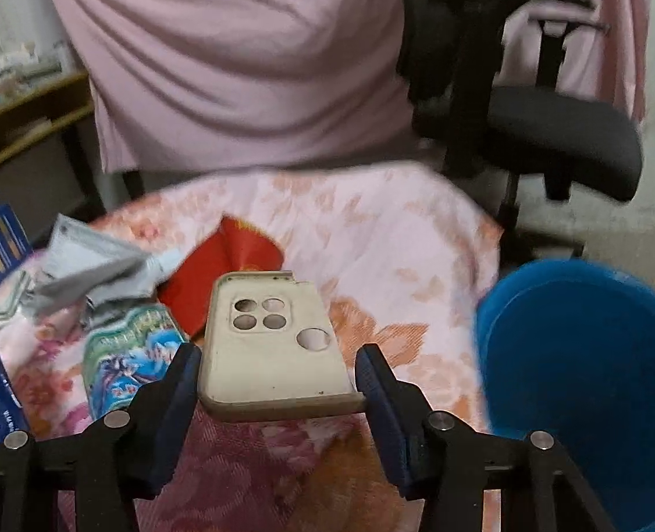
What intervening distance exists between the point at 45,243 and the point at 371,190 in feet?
4.577

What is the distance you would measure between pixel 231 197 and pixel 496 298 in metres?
0.242

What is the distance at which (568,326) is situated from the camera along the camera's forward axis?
11.91 inches

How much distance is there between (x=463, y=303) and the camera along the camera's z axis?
0.659 ft

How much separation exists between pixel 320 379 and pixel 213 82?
3.433 feet

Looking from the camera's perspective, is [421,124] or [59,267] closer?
[59,267]

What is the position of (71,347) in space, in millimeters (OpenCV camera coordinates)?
(-167, 57, 188)

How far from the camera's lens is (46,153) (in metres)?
1.090

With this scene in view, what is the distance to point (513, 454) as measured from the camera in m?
0.066

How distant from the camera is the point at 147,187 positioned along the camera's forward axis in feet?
4.222

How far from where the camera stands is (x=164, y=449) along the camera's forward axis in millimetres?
68

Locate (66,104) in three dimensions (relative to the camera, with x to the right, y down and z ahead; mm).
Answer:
(-915, -587, 934)

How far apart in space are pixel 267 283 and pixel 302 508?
9.2 centimetres

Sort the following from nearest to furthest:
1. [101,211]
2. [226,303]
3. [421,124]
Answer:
[226,303]
[421,124]
[101,211]

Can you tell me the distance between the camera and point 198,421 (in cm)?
14.6

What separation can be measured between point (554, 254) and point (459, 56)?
74.8 centimetres

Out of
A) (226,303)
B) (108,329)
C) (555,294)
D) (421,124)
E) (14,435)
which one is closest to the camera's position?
(14,435)

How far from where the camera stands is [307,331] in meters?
0.128

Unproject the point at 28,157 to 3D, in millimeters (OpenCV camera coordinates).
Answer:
(-1164, -435, 996)

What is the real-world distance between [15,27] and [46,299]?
1547 mm

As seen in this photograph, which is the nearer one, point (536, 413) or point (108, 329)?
point (108, 329)

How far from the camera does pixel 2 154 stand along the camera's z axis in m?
0.651

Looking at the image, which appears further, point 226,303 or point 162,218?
point 162,218
